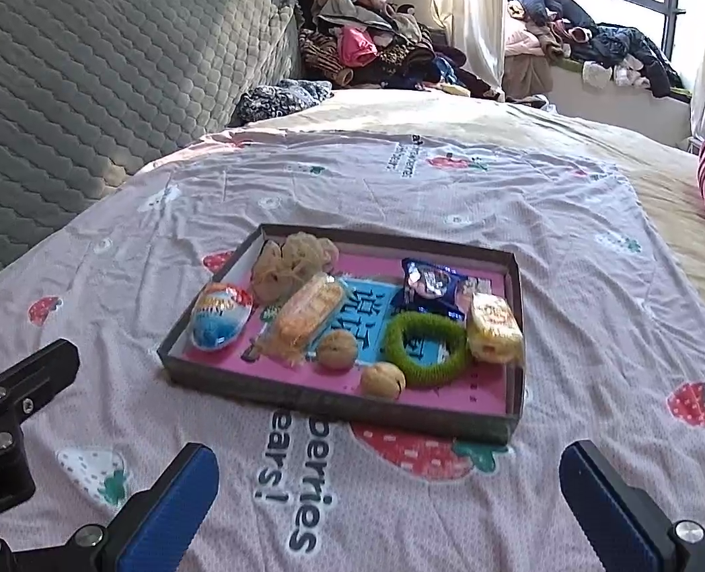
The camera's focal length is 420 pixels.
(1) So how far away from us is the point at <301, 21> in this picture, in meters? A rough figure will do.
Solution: 1.60
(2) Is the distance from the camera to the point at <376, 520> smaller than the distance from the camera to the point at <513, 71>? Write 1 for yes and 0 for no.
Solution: 1
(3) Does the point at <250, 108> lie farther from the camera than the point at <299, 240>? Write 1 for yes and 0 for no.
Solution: 1
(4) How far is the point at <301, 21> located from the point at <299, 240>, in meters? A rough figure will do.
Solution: 1.67
